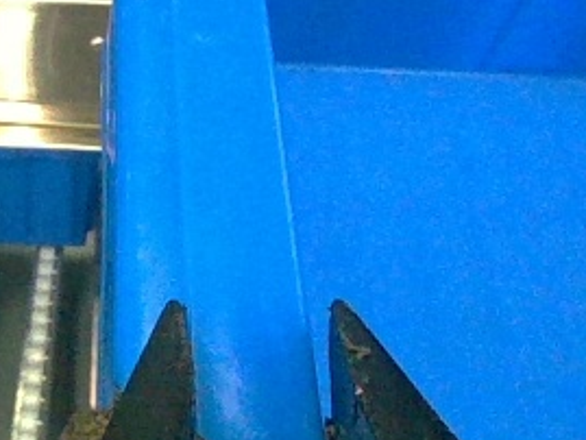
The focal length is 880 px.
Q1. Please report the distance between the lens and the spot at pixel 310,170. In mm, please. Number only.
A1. 309

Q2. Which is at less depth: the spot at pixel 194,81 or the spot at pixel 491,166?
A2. spot at pixel 194,81

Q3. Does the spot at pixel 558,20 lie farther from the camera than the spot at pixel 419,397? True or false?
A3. true

